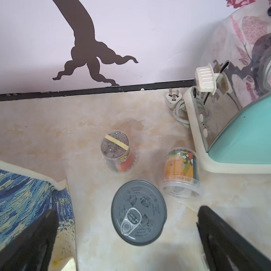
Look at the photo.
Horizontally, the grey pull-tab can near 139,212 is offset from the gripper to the right.
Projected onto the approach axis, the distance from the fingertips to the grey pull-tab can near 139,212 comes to 0.073 m.
